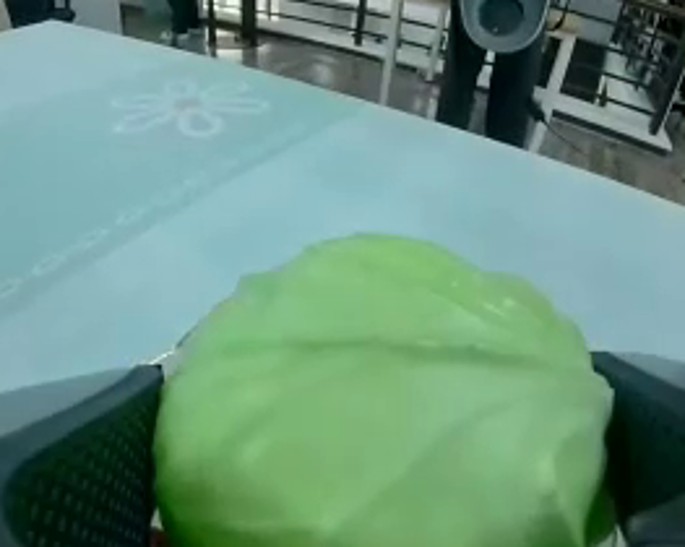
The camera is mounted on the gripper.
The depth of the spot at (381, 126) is 360 millimetres.
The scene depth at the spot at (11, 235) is 214 millimetres.
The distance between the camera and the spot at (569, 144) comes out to 2105 millimetres.
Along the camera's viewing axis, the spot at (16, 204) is 234 millimetres out.
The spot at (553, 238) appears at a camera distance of 255 millimetres.
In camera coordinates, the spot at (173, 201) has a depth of 256 millimetres.
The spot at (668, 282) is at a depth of 226 millimetres.
